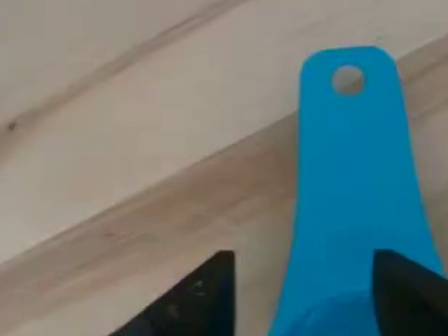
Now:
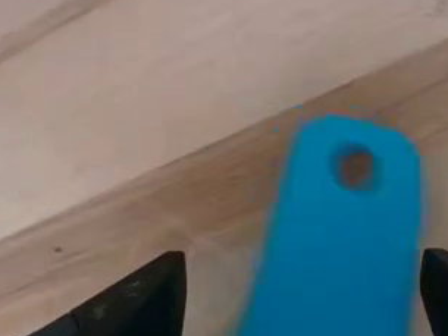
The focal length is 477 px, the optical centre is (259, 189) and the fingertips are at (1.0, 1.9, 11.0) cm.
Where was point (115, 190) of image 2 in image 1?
[154, 186]
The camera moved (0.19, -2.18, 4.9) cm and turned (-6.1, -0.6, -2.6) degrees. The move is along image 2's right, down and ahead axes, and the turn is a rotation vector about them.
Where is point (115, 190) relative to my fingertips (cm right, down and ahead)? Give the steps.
Match in image 1: (154, 186)
Lens distortion: small
With the camera's turn undone = (154, 186) rotated by (6.1, 0.6, 2.6) degrees = (160, 130)
Disparity in y = 130 - 190 = -60 px
Pixels from centre = 130 - 189 = -59 px
Depth = (focal length * move down - pixels from centre * move ahead) / disparity = (477 * (-2.18) - (-59) * 4.9) / (-60) = (-1039.86 - (-289.1)) / (-60) = -750.76 / (-60) = 12.5 cm
Right of the camera = (x - centre x) * depth / focal length = (115 - 259) * 12.5 / 477 = -3.8 cm
Down from the camera = (y - centre y) * depth / focal length = (190 - 189) * 12.5 / 477 = 0.0 cm
Offset = (right, down, depth) - fingertips = (-3.8, 0.0, 12.5) - (1.0, 1.9, 11.0) = (-4.8, -1.9, 1.5) cm
Between the fingers? no
